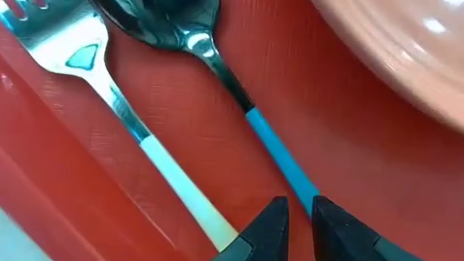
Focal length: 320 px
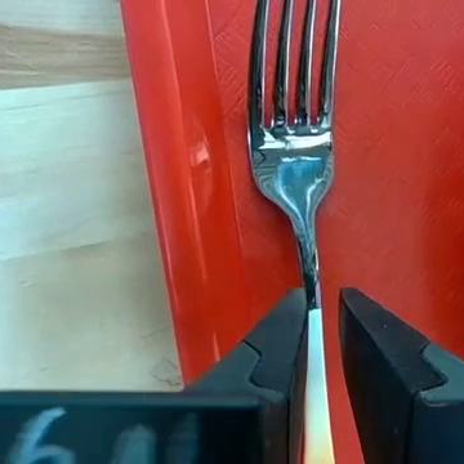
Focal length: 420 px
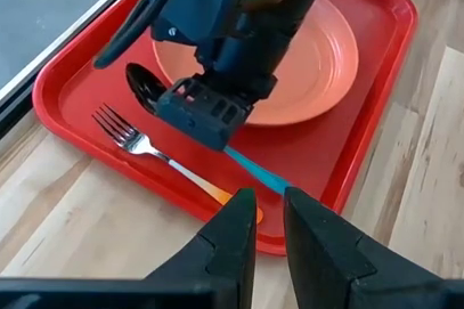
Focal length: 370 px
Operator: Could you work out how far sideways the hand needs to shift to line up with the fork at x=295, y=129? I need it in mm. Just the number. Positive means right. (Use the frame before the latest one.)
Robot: -8
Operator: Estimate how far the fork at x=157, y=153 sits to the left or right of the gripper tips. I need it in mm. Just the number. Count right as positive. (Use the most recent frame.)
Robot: -98
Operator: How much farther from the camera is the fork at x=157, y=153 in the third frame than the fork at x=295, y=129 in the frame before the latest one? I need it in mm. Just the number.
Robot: 267
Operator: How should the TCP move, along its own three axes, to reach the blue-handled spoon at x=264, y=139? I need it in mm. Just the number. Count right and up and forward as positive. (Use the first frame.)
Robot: [-14, 21, 15]
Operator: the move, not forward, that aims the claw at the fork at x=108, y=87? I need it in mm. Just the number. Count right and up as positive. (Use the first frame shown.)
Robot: [-66, 41]
